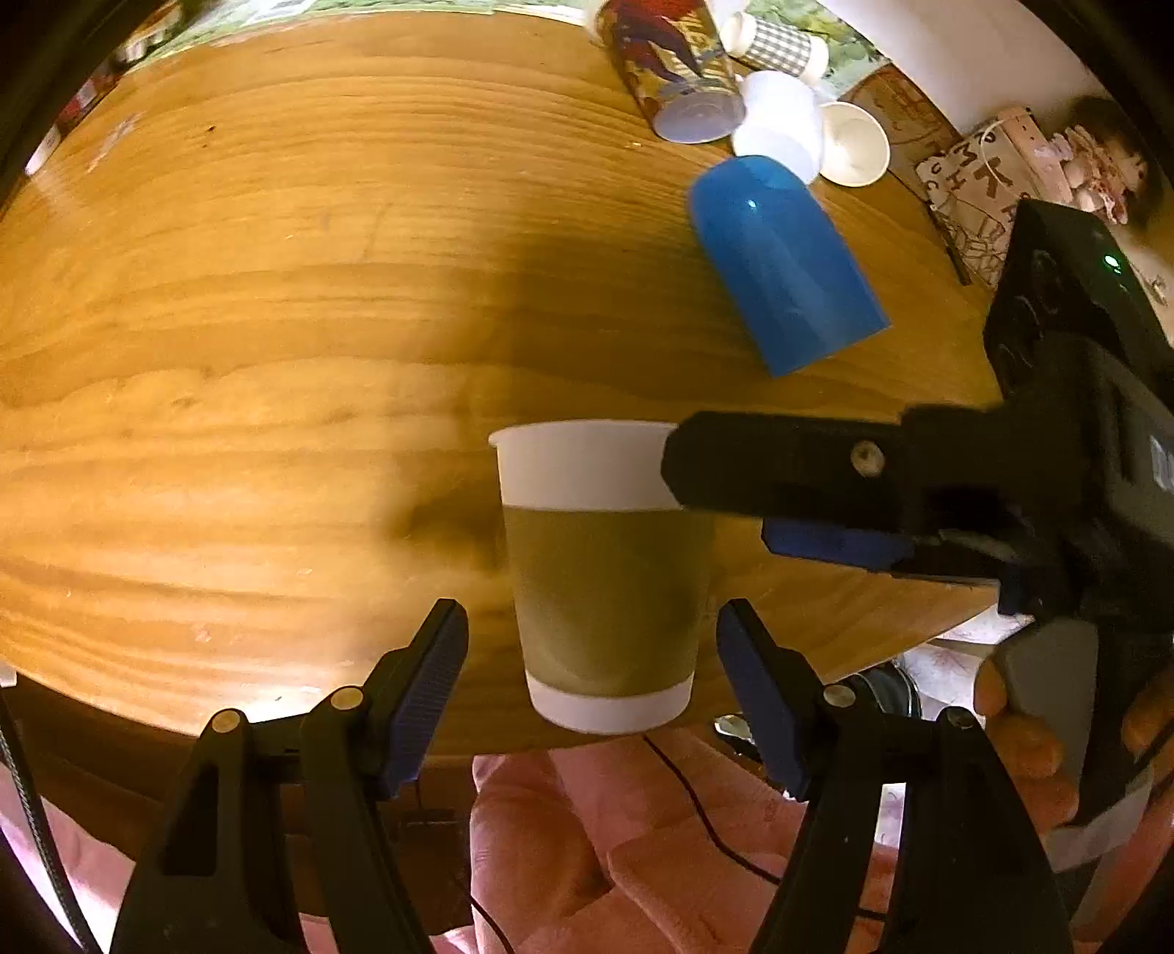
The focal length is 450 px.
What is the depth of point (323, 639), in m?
0.129
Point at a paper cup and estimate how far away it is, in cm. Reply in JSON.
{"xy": [602, 573], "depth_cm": 10.4}
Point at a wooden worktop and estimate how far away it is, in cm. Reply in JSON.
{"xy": [294, 294], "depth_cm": 13.3}
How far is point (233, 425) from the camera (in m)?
0.123
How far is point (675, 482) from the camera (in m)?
0.082
